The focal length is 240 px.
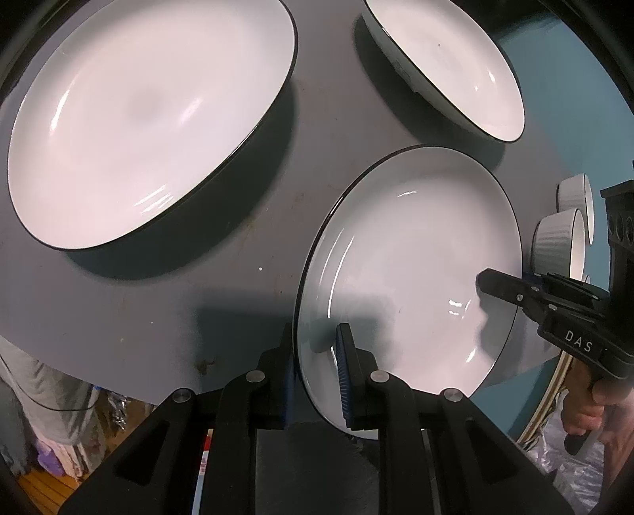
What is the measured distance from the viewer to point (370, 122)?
148mm

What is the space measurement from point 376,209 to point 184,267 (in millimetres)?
114

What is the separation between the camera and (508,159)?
0.20 meters

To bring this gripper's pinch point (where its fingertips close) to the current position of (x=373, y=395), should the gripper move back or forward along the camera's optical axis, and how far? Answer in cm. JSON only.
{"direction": "back", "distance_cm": 6.2}

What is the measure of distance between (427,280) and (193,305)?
147 mm

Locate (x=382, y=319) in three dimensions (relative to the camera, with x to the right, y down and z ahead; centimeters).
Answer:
(4.0, 3.1, 13.9)

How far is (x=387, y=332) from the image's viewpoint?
0.14 m

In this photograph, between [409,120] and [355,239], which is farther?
[409,120]

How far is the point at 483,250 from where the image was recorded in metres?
0.14

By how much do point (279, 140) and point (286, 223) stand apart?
53mm

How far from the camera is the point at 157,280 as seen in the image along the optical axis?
12.4 centimetres

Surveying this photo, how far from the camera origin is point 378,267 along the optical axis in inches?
5.22

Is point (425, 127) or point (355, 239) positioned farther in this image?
point (425, 127)

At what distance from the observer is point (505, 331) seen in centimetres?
14.5

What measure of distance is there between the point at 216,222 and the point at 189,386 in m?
0.11

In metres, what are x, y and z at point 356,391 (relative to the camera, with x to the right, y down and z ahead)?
(0.013, 0.040, 0.070)

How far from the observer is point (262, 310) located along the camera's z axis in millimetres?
147

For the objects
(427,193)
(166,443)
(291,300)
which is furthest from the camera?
(291,300)

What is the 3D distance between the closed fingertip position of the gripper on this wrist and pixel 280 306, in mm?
31

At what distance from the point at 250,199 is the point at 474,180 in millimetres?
137

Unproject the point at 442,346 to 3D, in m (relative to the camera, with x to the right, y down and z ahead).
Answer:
(0.093, 0.058, 0.154)

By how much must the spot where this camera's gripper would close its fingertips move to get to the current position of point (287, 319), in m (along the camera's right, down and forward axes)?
(-0.017, -0.001, 0.022)

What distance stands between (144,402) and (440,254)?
0.777ft

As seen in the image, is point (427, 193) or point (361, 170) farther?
point (361, 170)

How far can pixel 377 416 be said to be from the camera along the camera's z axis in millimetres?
62

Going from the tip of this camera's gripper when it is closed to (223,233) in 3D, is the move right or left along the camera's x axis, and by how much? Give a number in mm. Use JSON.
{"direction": "left", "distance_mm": 52}

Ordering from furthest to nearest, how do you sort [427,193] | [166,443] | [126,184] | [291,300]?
[291,300] → [427,193] → [126,184] → [166,443]
